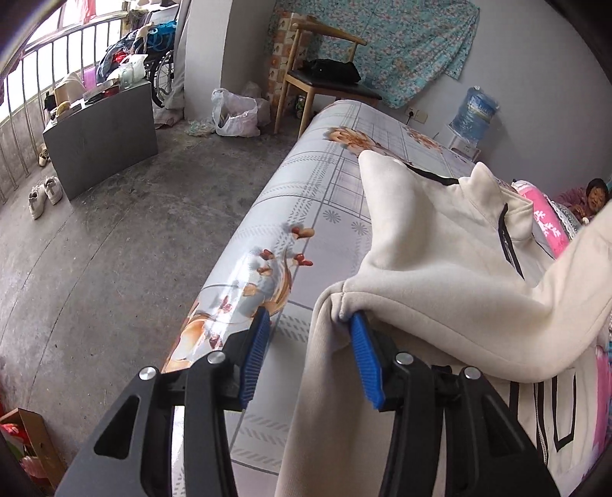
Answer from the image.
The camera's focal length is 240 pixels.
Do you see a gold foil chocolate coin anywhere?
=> No
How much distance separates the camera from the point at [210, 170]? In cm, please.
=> 96.0 cm
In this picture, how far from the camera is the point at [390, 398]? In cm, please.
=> 6.2 cm
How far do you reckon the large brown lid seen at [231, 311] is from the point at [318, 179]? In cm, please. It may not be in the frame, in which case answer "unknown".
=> unknown
